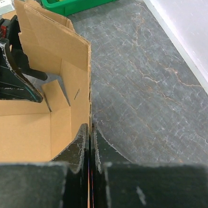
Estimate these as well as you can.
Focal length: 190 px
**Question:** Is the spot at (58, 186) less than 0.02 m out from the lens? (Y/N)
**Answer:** N

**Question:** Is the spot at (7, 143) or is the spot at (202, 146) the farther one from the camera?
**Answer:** spot at (202, 146)

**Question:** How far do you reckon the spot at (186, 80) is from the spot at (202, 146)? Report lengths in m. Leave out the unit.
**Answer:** 0.175

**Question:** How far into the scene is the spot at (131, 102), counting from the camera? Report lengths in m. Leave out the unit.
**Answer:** 0.467

